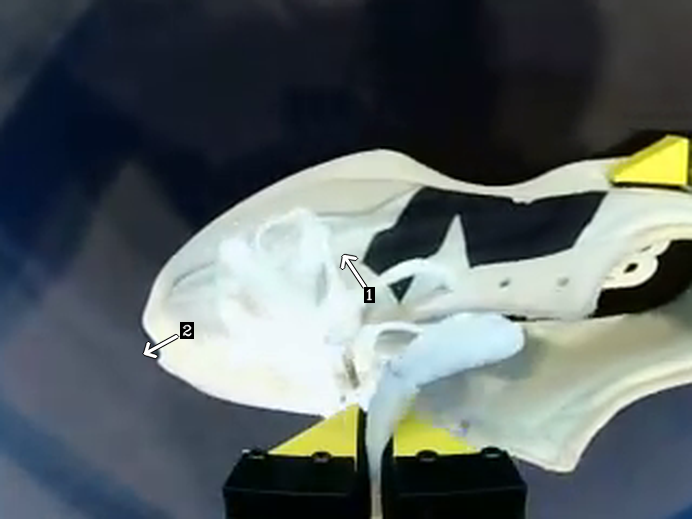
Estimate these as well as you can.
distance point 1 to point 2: 0.175m.
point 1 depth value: 0.164m.
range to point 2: 0.267m.
